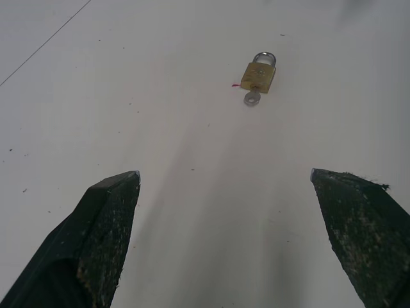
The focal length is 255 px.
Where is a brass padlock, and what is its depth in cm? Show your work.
Pixel: (259, 75)
Endpoints: (244, 72), (270, 84)
Apparent size = sqrt((270 - 244)**2 + (84 - 72)**2) = 29 px
True size ~ 2.4 cm
Distance = focal length * true size / apparent size = 255 * 2.4 / 29 = 21.1 cm
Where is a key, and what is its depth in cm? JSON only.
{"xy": [251, 97], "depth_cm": 20.6}
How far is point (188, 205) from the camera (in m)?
0.172
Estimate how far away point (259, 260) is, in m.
0.148
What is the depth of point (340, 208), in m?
0.082
